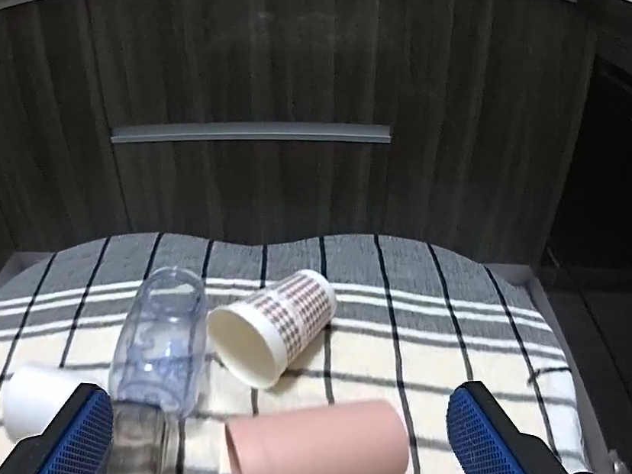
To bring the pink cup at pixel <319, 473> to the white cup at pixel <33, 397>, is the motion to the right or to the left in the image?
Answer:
left
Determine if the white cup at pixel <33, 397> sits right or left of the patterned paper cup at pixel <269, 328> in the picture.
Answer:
left
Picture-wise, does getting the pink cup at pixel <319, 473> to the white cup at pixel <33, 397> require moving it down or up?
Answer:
up
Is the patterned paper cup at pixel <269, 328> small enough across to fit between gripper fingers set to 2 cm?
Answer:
No.
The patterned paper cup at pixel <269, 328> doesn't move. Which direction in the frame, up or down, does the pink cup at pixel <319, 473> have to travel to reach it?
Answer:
up
